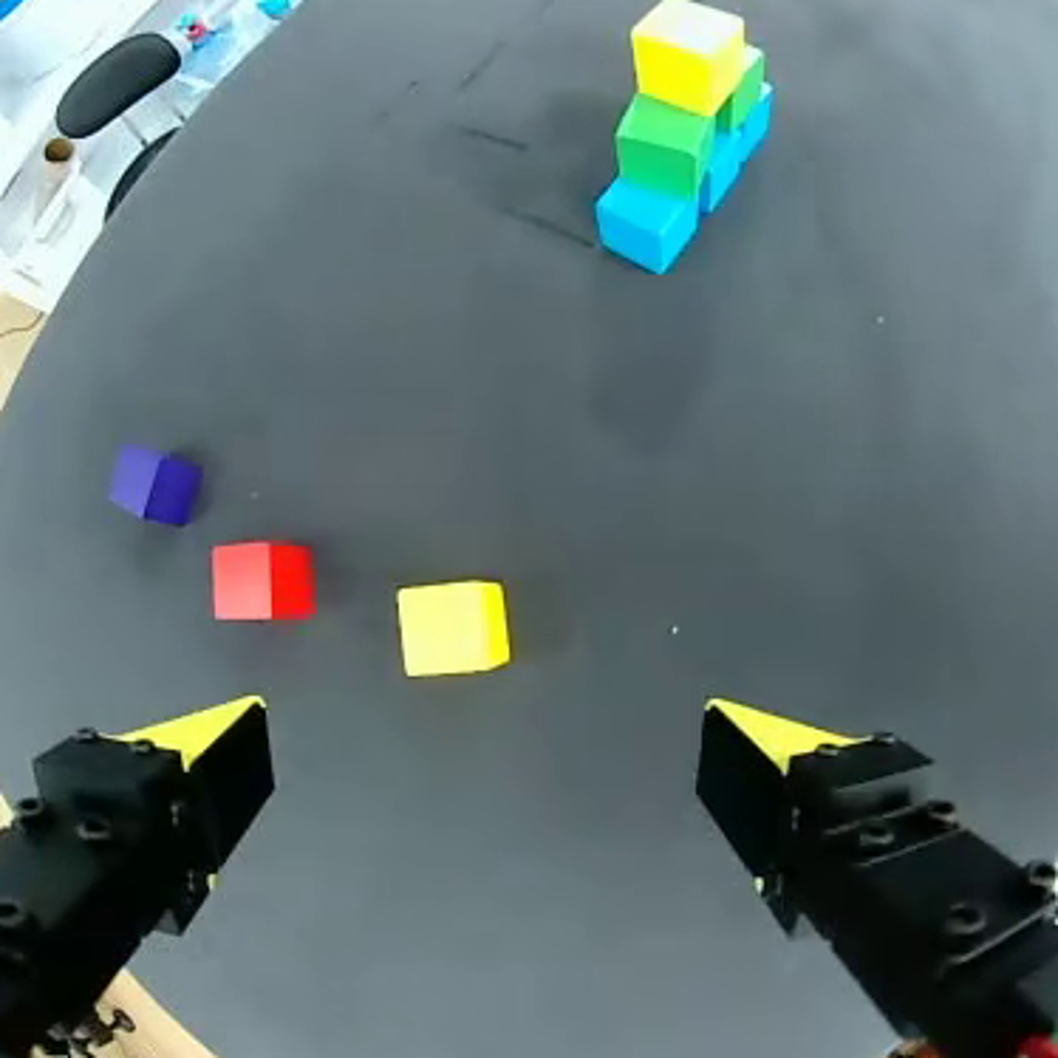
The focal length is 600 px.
Where along the depth axis is the green cube near x=663, y=140, counting from the camera in mm? Return JSON. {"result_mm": 174}
Where along the depth axis is the yellow cube near x=456, y=626, counting from the camera in mm? Return JSON. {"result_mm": 193}
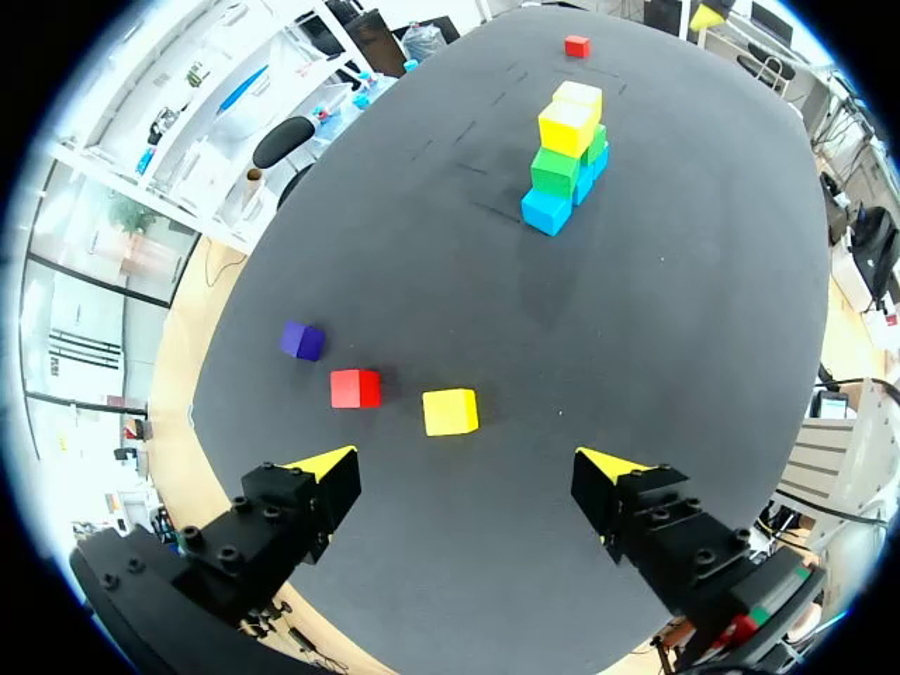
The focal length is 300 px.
Where along the depth axis is the blue cube near x=544, y=211, counting from the camera in mm? Return JSON. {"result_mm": 202}
Where along the depth axis is the purple cube near x=301, y=341, counting from the camera in mm? Return JSON. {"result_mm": 245}
